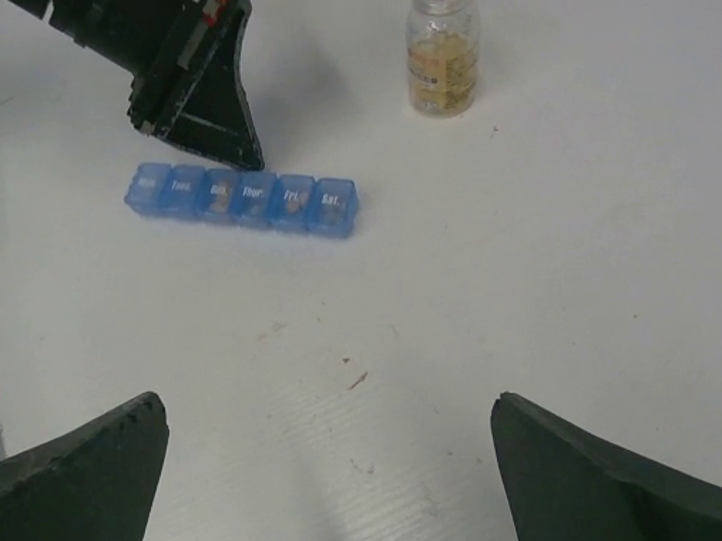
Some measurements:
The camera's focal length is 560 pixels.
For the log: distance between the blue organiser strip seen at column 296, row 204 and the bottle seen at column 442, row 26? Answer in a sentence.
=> The estimated distance from the bottle seen at column 442, row 26 to the blue organiser strip seen at column 296, row 204 is 5.8 inches.
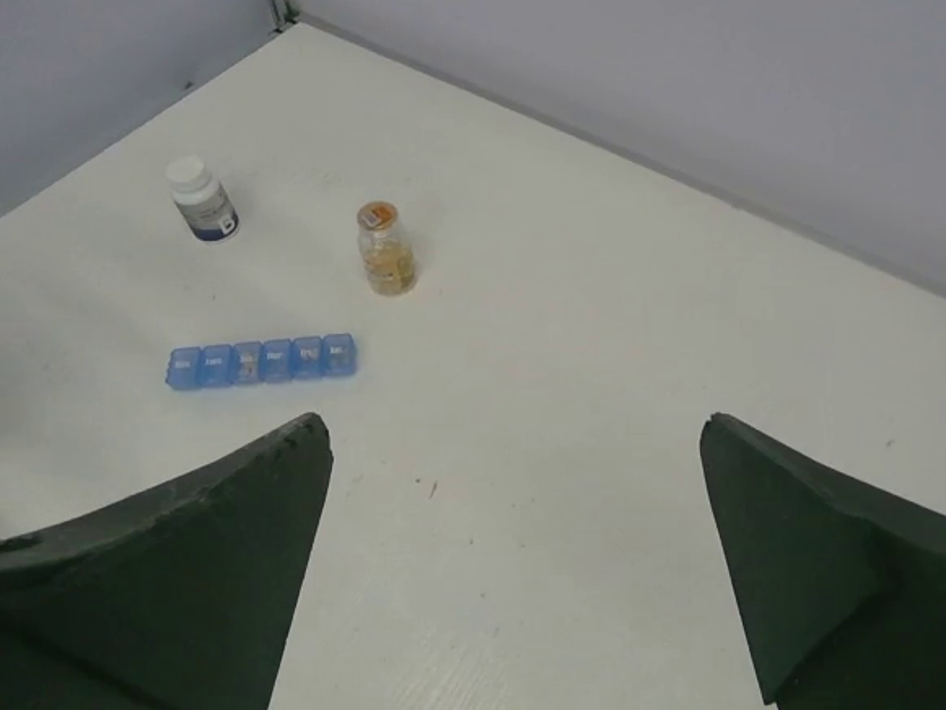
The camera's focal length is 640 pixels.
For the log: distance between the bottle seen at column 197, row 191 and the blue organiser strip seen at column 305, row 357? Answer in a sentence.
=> The estimated distance from the blue organiser strip seen at column 305, row 357 to the bottle seen at column 197, row 191 is 8.6 inches.
